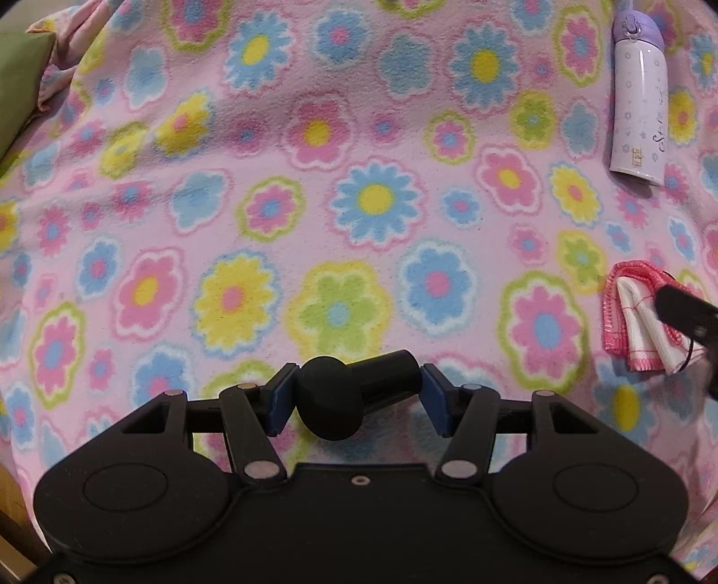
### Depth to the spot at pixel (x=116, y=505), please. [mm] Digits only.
39

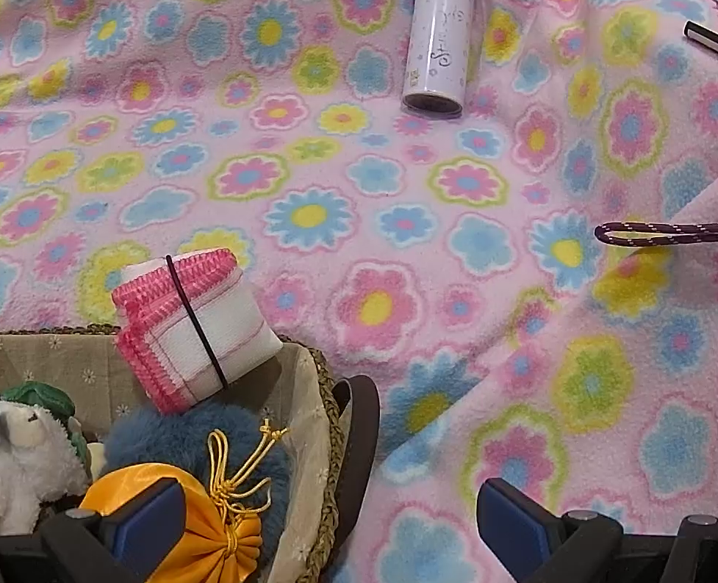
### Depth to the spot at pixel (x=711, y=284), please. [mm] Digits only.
257

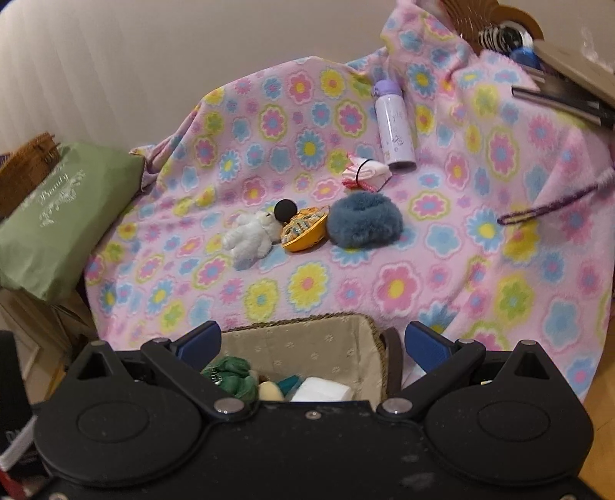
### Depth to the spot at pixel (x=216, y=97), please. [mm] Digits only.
556

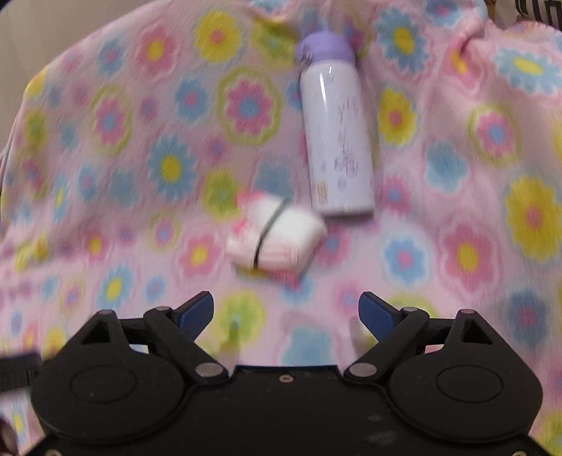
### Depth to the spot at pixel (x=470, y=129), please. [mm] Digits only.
156

